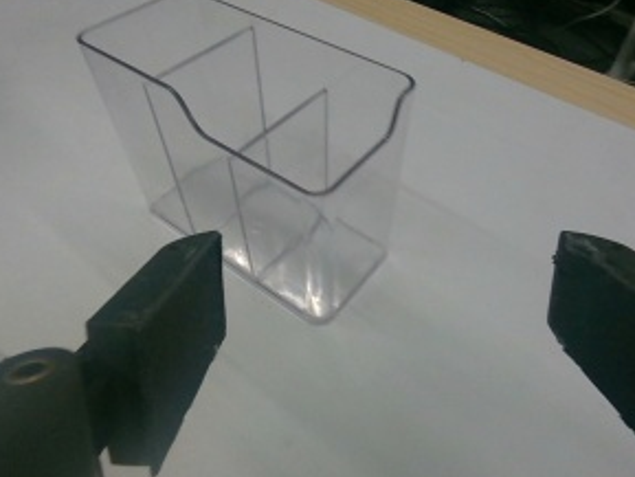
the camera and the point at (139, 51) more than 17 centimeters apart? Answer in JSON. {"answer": true}
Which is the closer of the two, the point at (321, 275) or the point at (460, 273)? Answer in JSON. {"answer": "point at (321, 275)"}
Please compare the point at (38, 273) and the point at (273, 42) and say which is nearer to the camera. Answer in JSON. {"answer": "point at (273, 42)"}
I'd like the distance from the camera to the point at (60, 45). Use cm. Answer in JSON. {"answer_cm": 39}
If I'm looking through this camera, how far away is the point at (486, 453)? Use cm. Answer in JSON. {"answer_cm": 19}
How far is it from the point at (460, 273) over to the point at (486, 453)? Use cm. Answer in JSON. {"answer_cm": 9}
